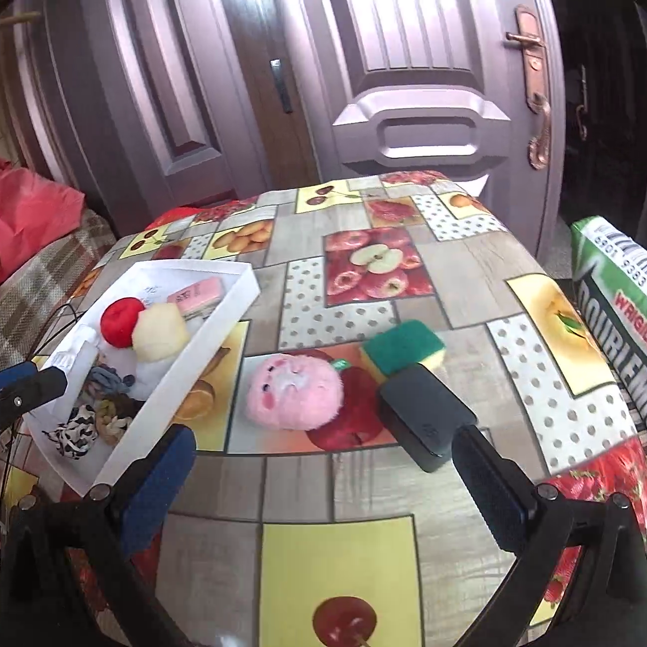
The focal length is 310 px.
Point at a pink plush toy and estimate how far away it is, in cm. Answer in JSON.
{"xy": [294, 395], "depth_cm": 21.1}
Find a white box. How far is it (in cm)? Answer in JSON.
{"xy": [177, 373], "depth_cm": 25.5}
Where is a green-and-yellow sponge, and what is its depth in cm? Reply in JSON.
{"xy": [401, 346], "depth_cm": 23.5}
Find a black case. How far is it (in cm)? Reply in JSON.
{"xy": [426, 415], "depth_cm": 18.4}
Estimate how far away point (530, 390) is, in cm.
21.2
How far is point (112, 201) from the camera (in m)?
0.702
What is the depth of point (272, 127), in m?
0.590
